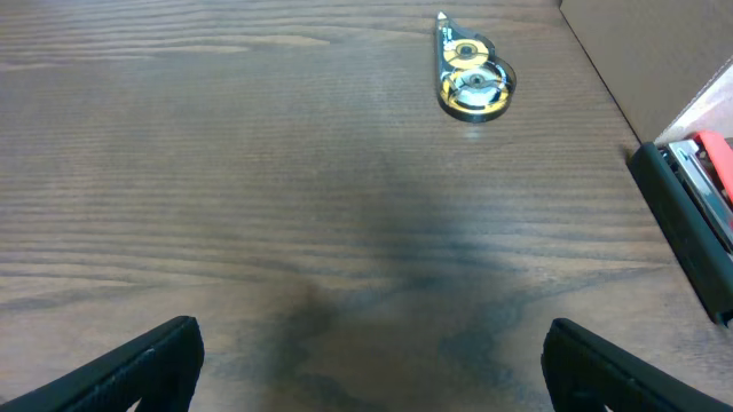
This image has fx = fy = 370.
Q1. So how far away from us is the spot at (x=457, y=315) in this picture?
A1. 0.174m

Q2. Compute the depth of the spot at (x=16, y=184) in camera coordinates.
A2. 0.233m

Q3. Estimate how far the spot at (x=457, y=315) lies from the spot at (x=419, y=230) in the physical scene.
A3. 0.047m

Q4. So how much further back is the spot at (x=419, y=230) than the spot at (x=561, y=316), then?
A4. 0.026m

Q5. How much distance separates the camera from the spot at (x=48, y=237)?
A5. 0.213m

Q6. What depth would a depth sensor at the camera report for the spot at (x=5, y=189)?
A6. 0.232m

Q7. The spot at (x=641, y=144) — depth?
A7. 0.209m

